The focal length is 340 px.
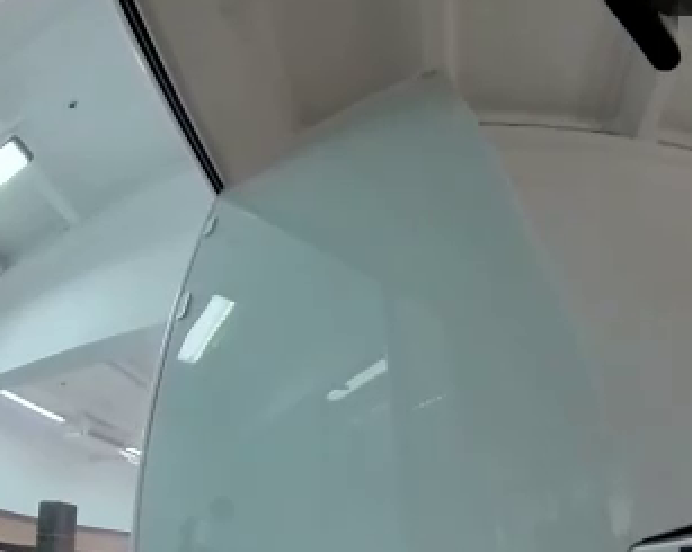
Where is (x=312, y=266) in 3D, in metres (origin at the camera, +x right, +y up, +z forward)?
(-0.073, 0.020, 0.770)

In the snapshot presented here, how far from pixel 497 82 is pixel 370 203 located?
6.899ft

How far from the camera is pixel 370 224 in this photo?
2.440ft

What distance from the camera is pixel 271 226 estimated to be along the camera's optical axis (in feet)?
3.174

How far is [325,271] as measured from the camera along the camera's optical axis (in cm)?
73.7

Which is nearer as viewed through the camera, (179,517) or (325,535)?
(325,535)

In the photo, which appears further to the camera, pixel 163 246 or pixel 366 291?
pixel 163 246

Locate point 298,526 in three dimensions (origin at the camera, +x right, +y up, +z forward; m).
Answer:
(-0.094, -0.388, 0.449)

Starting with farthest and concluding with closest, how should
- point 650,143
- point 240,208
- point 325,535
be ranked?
point 650,143 → point 240,208 → point 325,535

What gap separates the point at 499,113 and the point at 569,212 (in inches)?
52.98

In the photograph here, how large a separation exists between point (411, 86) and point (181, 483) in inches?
47.60

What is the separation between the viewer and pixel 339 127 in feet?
3.718

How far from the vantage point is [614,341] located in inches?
34.79

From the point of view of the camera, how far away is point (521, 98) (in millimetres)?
2256

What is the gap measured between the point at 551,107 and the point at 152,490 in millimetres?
3026

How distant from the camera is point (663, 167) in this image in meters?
1.783

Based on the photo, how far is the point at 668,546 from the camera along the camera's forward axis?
0.131 meters

